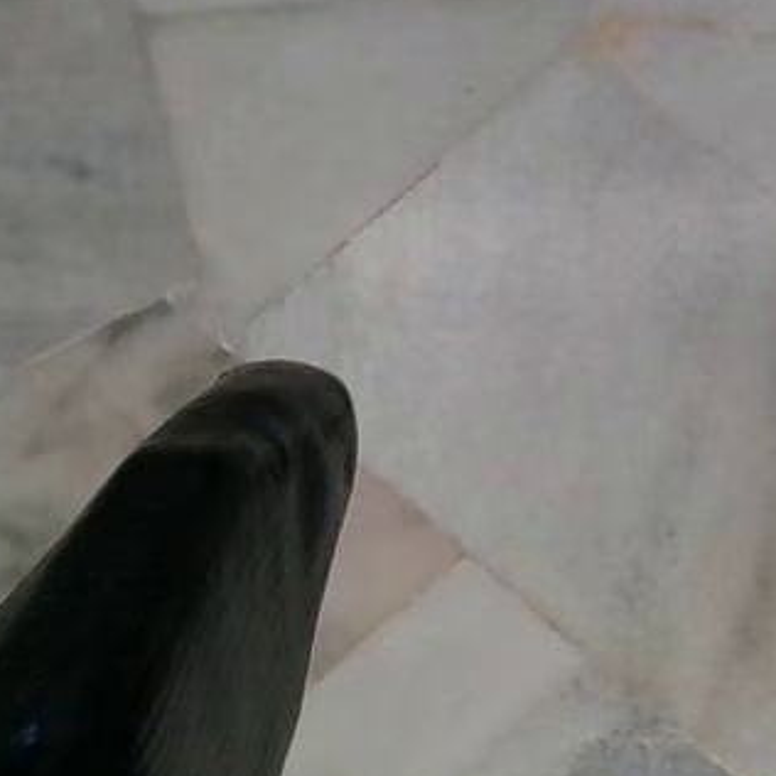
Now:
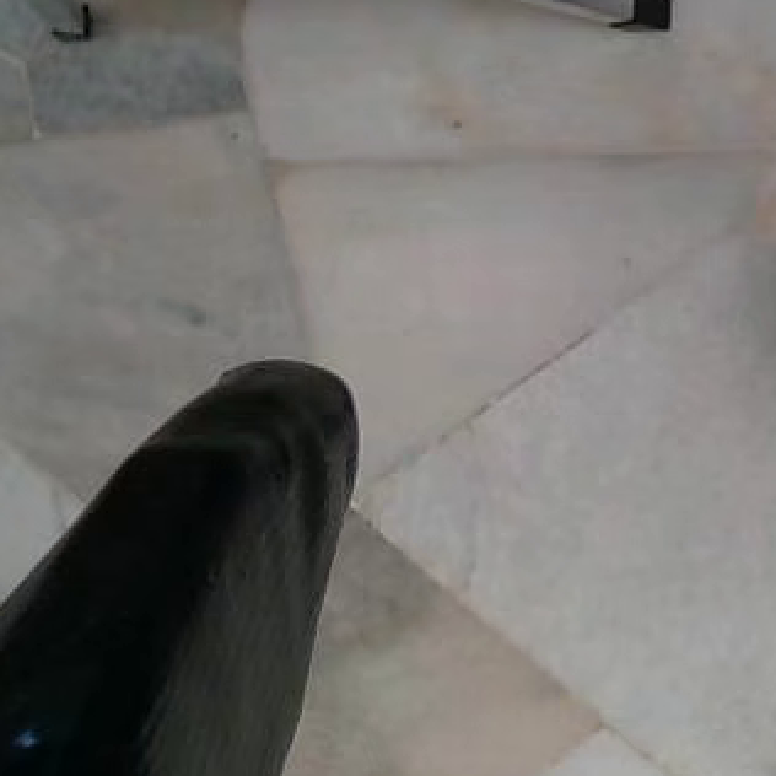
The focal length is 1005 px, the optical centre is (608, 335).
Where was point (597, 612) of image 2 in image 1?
[454, 439]
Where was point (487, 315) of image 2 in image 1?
[342, 152]
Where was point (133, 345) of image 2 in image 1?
[25, 202]
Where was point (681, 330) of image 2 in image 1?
[522, 155]
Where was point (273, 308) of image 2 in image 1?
[148, 157]
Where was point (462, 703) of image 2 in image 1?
hidden
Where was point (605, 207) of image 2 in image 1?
[447, 39]
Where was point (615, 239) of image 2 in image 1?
[457, 69]
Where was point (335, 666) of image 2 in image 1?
hidden
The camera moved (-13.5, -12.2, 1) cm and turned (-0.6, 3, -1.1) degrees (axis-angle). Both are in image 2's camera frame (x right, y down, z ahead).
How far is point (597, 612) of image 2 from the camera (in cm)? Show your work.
Match in image 1: (454, 439)
Lens distortion: small
Without the rotation = (454, 439) rotated by (0.6, -3, 1.1) degrees = (398, 426)
Shift in x = 398 − 597 = -199 px
Pixels from centre = 398 − 608 = -210 px
Depth = (focal length × move right − pixels from centre × move ahead) / shift = (1005 × (-13.5) − (-210) × 1) / (-199) = (-13567.5 − (-210)) / (-199) = -13357.5 / (-199) = 67.1 cm
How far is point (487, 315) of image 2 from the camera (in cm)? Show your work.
Match in image 1: (342, 152)
Lens distortion: small
Without the rotation = (342, 152) rotated by (0.6, -3, 1.1) degrees = (288, 133)
Shift in x = 288 − 487 = -199 px
Pixels from centre = 288 − 608 = -320 px
Depth = (focal length × move right − pixels from centre × move ahead) / shift = (1005 × (-13.5) − (-320) × 1) / (-199) = (-13567.5 − (-320)) / (-199) = -13247.5 / (-199) = 66.6 cm
